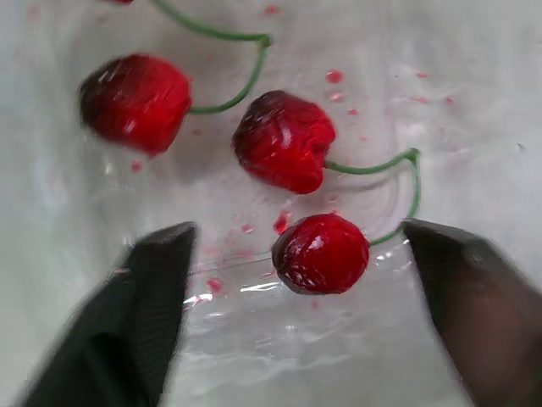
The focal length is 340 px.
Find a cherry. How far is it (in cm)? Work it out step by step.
Position in the image: (319, 252)
Edges: (289, 288), (353, 223)
Apparent size = √((353 - 289)² + (288 - 223)²) = 91 px
Physical size ≈ 2.9 cm
Distance from the camera = focal length × physical size / apparent size = 340 × 2.9 / 91 = 10.8 cm
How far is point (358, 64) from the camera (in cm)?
11.5
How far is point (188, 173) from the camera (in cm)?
11.7
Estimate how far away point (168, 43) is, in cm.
11.0
